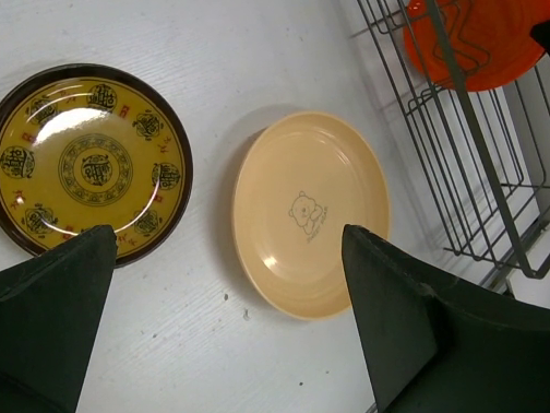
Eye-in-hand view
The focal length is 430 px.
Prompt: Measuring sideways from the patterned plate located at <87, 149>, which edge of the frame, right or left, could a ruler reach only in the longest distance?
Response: right

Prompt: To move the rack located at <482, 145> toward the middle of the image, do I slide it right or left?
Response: left

